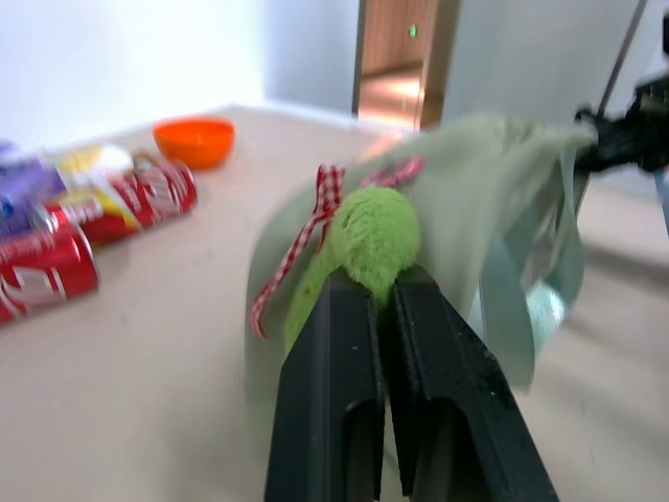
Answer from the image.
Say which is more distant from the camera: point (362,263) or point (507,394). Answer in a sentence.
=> Point (362,263), it's more distant.
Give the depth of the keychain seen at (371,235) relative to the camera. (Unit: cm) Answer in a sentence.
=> The depth is 8.8 cm.
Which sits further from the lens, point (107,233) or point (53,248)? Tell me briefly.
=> Looks like point (107,233).
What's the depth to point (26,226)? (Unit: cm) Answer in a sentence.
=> Point (26,226) sits about 34.6 cm away.
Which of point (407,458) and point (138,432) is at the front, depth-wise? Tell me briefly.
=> Going with point (407,458).
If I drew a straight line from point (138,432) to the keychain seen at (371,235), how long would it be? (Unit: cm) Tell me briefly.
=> Close to 20.9 cm.
